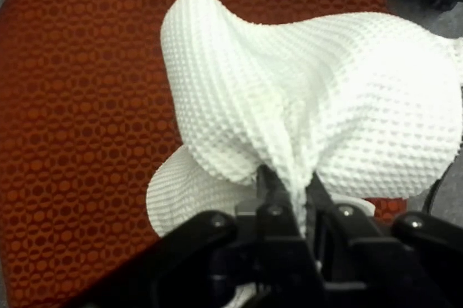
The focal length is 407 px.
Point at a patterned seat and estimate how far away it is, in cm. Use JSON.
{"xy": [75, 107], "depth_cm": 46.9}
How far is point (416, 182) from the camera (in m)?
0.165
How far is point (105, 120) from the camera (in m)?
0.470
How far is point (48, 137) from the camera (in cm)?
46.7
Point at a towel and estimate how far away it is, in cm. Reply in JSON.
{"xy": [369, 97], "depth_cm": 15.4}
